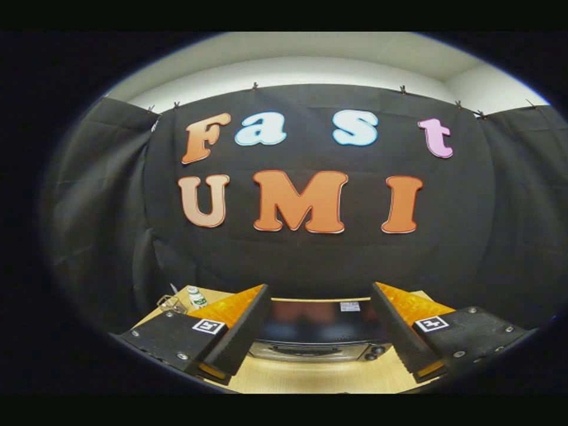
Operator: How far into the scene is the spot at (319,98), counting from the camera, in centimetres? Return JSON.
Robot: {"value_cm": 81.1}
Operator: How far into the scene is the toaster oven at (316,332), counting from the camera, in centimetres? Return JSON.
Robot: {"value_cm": 42.4}
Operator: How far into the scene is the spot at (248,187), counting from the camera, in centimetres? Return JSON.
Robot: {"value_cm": 94.0}
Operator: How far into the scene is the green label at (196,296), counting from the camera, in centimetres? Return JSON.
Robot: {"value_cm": 58.1}
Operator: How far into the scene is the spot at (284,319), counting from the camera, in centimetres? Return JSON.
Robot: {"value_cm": 49.5}
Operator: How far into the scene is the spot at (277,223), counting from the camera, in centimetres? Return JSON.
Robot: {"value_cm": 93.1}
